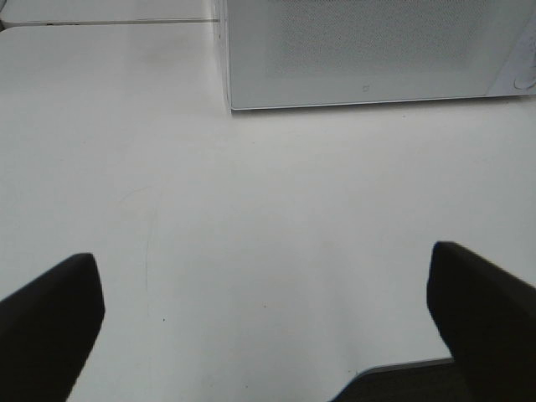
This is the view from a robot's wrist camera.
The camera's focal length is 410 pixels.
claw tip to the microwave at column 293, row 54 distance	41.3 centimeters.
